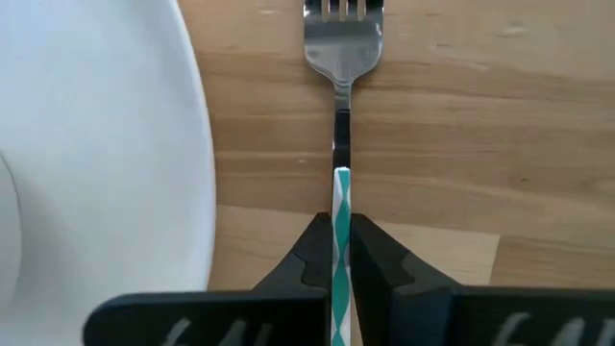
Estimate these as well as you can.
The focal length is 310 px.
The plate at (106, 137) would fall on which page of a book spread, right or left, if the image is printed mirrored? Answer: Right
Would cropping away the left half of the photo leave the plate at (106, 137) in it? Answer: No
